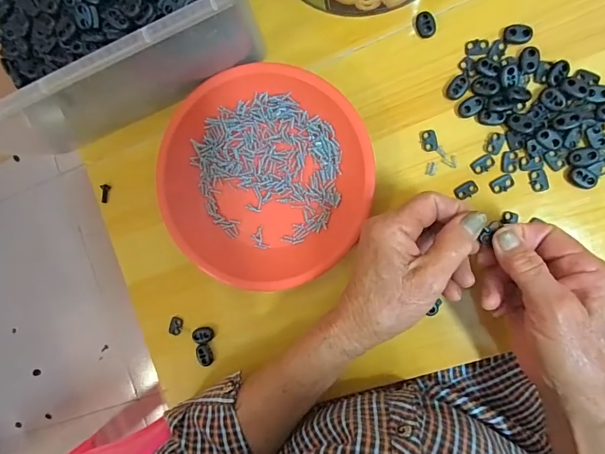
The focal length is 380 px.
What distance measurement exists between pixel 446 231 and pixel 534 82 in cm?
16.3

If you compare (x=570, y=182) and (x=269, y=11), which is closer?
(x=570, y=182)

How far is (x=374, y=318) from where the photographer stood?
0.258 metres

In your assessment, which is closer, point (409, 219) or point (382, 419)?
point (409, 219)

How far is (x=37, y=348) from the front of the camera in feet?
3.149

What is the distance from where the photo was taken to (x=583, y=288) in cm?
24.3

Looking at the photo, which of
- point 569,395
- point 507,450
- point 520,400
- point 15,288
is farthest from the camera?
point 15,288

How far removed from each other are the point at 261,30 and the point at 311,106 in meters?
0.091

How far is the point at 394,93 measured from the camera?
340mm

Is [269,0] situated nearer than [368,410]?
No

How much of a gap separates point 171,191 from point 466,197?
265mm

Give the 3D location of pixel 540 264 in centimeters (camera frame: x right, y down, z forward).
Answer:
(15.5, 2.4, 25.0)

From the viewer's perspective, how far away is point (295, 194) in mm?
357

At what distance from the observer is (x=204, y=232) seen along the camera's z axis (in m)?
0.362

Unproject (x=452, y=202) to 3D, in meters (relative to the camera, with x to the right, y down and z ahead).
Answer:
(0.108, -0.017, 0.276)

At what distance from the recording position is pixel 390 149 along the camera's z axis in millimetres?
343

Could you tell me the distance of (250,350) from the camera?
1.237ft

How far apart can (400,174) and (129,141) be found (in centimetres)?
29.0

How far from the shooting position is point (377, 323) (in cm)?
25.9

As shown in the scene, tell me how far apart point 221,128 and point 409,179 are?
0.180 metres

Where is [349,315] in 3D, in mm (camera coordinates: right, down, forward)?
(33, 62, 269)

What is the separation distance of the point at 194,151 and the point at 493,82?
271 millimetres

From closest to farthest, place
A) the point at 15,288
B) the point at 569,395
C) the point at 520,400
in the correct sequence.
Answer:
the point at 569,395 → the point at 520,400 → the point at 15,288
